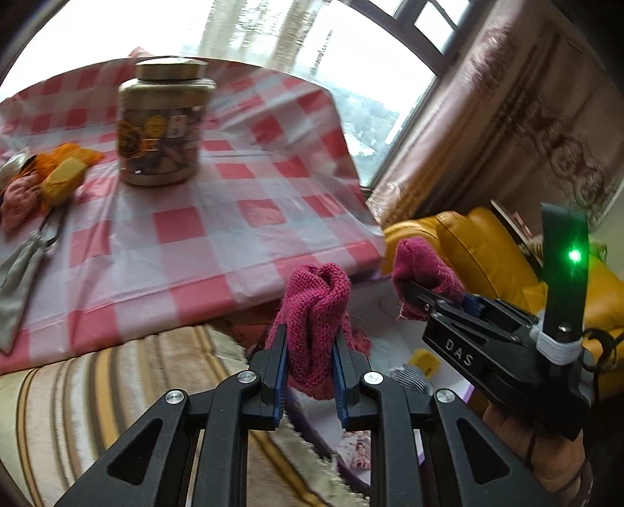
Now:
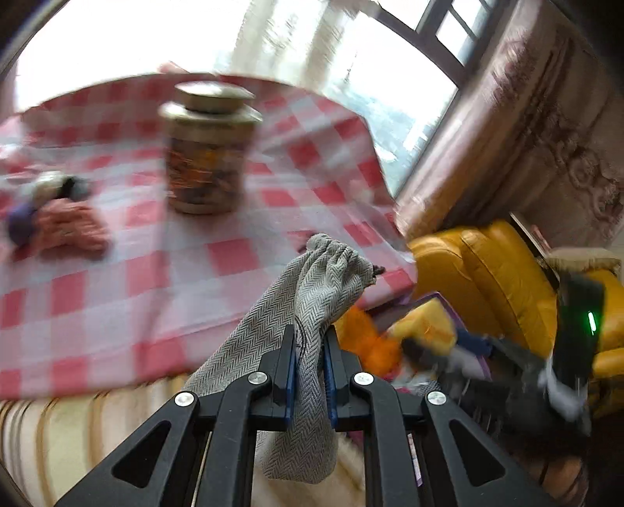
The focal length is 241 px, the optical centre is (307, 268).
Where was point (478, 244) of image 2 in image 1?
[455, 223]
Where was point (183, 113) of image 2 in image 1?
[137, 83]
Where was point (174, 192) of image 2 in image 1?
[124, 165]
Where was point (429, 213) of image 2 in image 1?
[405, 199]
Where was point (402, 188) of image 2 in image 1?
[378, 177]
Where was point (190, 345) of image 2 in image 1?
[121, 314]
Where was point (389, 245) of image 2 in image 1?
[353, 217]
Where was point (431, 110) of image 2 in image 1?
[407, 98]
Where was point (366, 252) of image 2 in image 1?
[329, 224]
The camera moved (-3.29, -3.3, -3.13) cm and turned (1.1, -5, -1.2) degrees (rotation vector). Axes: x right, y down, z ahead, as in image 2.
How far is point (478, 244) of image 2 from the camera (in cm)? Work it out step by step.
Match in image 1: (455, 223)
Lens distortion: too large to triangulate
Estimated depth ≈ 53.6 cm
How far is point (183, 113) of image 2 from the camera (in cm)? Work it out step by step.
Match in image 1: (137, 83)
Lens distortion: too large to triangulate
Estimated depth ≈ 21.2 cm
